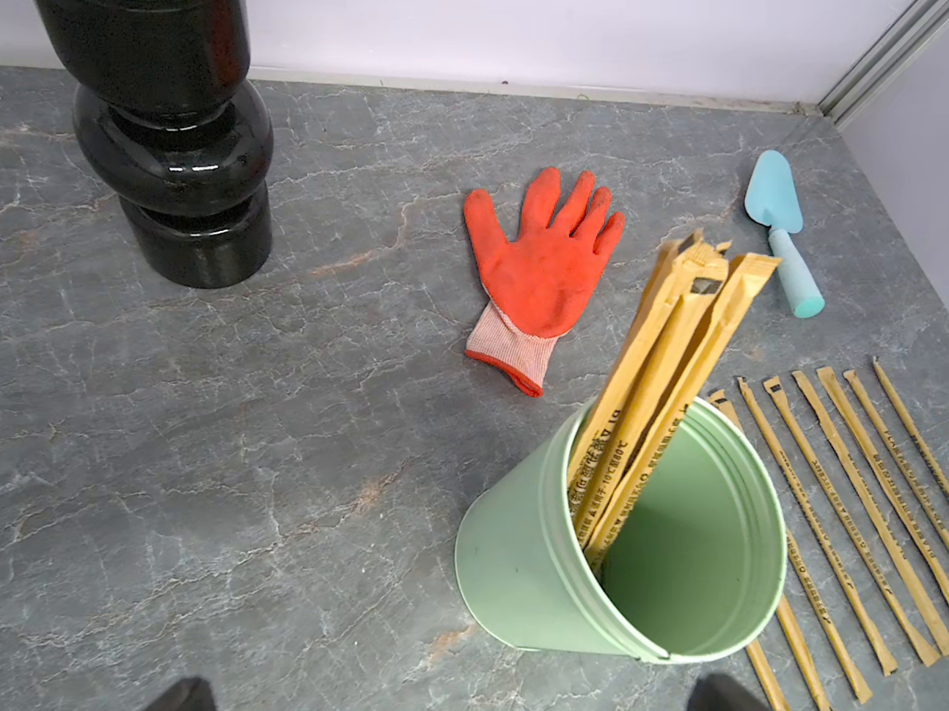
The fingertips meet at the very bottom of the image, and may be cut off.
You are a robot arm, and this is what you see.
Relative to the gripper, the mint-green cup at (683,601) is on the right.
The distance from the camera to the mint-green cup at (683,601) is 24.0 cm.
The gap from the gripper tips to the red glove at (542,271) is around 37.5 cm.
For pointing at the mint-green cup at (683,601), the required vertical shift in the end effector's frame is down.
